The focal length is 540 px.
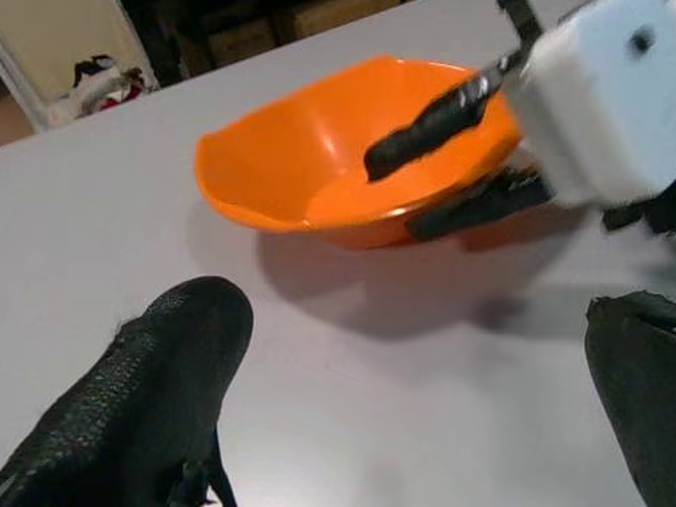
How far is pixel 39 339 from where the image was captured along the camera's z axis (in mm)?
312

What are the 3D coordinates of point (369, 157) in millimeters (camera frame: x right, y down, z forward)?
(13, -40, 228)

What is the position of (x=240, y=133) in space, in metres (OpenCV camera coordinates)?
(-0.060, -0.073, 0.337)

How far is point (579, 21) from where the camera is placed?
0.424ft

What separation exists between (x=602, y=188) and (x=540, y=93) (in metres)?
0.031

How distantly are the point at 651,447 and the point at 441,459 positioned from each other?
0.128m

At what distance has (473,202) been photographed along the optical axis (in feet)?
0.733

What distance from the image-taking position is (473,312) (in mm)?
247

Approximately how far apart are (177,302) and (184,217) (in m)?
0.312

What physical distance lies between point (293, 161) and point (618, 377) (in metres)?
0.291

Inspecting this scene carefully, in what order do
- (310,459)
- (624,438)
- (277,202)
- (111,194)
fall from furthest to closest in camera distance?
(111,194)
(277,202)
(310,459)
(624,438)

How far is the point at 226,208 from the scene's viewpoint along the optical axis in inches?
10.32

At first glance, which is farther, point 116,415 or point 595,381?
point 595,381

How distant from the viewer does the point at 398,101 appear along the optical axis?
36.3cm

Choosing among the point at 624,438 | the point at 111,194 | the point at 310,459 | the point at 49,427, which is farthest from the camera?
the point at 111,194

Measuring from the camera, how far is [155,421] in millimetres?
68

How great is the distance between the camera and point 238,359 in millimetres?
99

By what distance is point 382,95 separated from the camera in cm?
36.6

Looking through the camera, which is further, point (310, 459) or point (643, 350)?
point (310, 459)

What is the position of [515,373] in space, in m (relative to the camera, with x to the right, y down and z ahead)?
(0.072, 0.049, 0.216)

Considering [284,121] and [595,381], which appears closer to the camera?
[595,381]

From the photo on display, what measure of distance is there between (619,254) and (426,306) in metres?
0.094

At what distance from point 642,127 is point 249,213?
16.7cm
